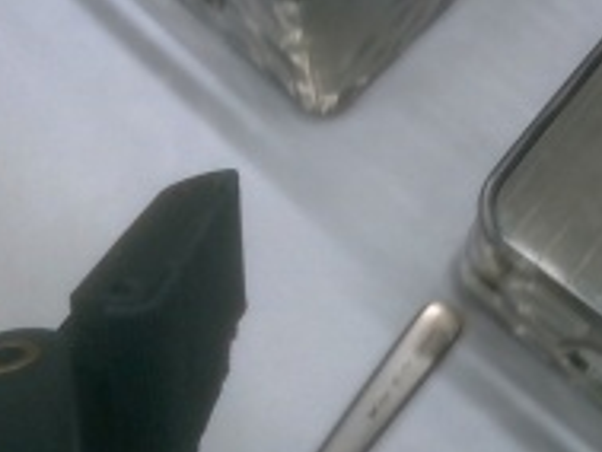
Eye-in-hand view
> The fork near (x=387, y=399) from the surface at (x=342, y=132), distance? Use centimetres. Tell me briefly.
It comes to 8.1 cm.
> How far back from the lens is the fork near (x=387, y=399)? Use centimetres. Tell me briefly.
I'd estimate 19.7 cm.
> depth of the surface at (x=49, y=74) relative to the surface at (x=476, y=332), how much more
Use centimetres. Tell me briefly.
My estimate is 3.2 cm.
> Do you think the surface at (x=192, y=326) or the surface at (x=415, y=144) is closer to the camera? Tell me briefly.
The surface at (x=192, y=326) is nearer.
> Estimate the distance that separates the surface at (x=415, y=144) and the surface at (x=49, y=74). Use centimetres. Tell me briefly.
Close to 12.0 cm.
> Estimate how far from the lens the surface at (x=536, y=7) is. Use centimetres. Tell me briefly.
The surface at (x=536, y=7) sits about 21.6 cm away.
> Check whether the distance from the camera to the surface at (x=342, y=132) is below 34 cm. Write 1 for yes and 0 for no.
1
